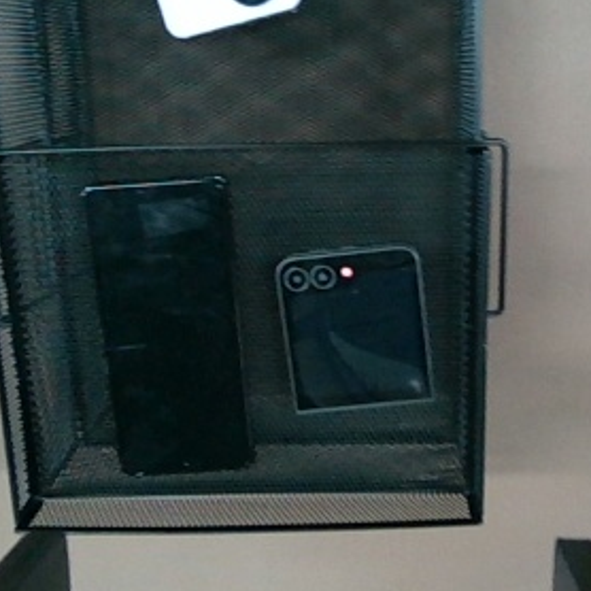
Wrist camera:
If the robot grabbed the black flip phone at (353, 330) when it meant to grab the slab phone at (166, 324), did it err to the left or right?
Right
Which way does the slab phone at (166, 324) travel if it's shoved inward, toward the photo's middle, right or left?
Right
